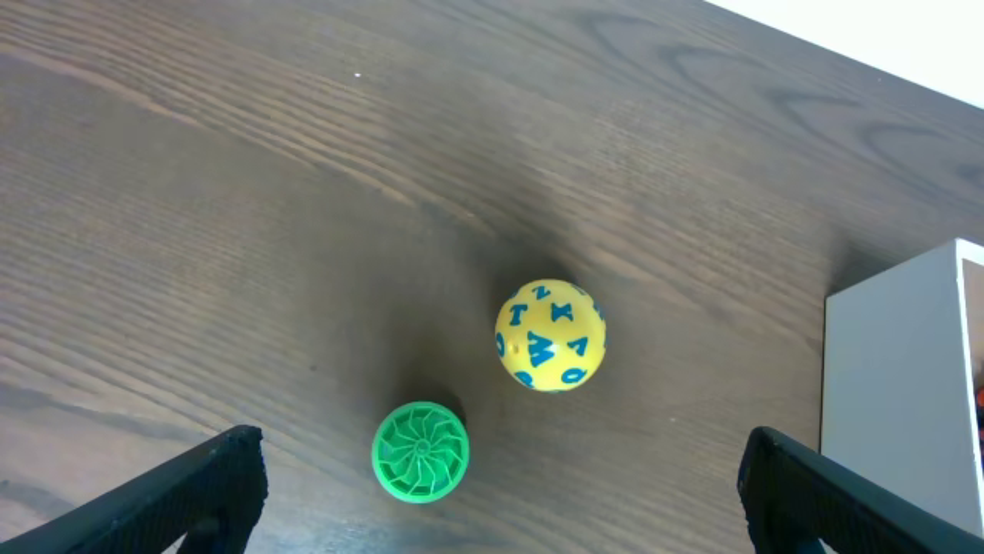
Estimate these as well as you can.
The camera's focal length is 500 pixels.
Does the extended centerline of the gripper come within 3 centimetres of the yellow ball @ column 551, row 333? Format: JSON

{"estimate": false}

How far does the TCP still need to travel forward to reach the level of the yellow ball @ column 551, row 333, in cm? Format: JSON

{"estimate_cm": 15.3}

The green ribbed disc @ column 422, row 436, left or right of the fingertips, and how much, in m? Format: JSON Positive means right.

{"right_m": -0.039}

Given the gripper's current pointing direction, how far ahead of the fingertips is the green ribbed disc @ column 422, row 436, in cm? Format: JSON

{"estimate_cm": 13.1}

